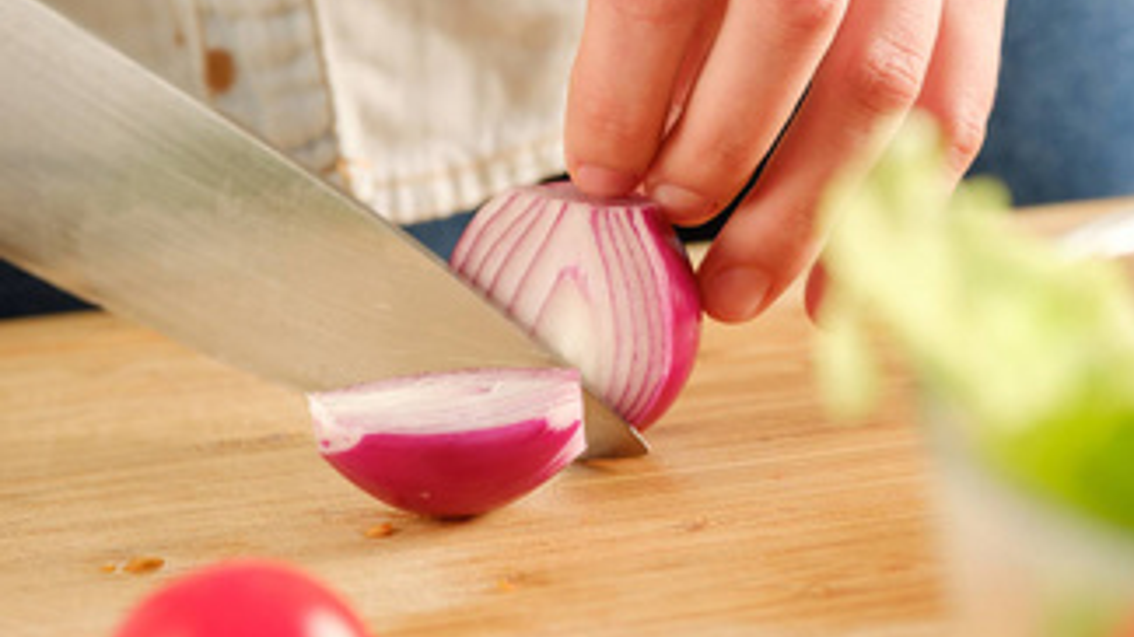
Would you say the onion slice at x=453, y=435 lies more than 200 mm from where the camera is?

Yes

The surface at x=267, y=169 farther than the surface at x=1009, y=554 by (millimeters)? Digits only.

185

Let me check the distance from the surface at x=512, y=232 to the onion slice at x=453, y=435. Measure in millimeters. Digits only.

58

